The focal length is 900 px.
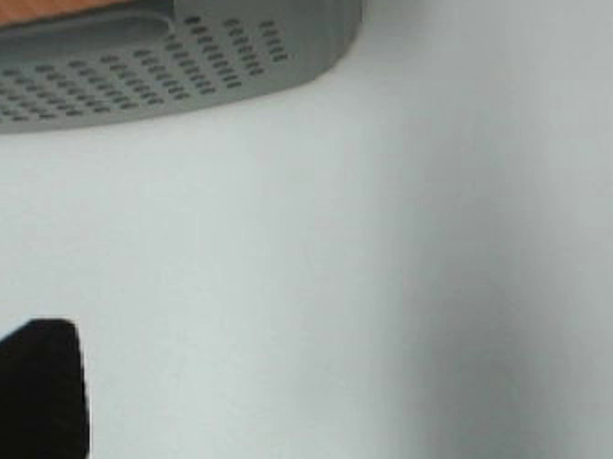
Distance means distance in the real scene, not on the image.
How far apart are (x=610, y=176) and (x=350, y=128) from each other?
115 mm

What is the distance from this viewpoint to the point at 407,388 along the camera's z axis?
37.7cm

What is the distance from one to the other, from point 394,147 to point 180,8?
15.0cm

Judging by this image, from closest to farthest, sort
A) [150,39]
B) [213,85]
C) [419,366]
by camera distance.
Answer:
[150,39], [213,85], [419,366]

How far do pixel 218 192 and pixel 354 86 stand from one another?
0.075 meters

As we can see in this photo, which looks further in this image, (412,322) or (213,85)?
(412,322)

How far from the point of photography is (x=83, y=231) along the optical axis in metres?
0.396

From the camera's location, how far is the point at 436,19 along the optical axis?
0.394 metres

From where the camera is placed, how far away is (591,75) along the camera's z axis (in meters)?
0.385

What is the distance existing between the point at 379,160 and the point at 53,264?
0.469 ft

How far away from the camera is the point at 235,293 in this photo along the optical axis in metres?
0.387

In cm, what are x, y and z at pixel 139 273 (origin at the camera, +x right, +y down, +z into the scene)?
(-6.9, 1.8, 39.2)

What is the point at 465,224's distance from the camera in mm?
383

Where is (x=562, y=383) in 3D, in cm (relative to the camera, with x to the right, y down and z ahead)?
(10.5, 6.3, 37.1)

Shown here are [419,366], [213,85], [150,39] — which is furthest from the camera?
[419,366]

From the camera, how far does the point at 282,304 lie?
38.5 centimetres

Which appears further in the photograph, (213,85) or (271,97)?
(271,97)

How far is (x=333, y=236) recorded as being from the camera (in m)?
0.387

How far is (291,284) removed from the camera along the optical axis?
386 mm

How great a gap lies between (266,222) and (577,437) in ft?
0.511

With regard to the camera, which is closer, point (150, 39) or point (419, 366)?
point (150, 39)

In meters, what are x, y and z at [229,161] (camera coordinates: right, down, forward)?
(-0.033, -0.029, 0.394)

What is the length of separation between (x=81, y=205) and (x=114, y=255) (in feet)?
0.085
